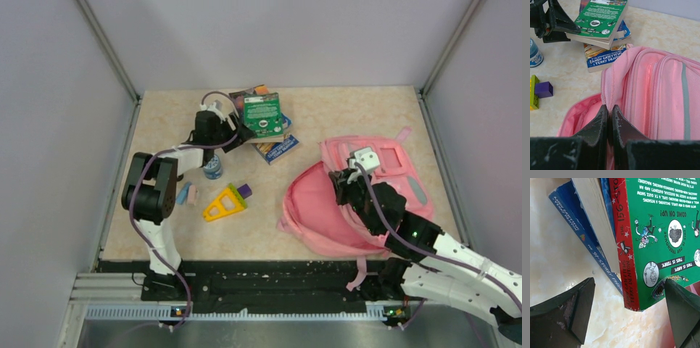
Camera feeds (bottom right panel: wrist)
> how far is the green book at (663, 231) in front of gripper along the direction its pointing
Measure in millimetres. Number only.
35
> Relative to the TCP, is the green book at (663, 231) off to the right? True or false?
True
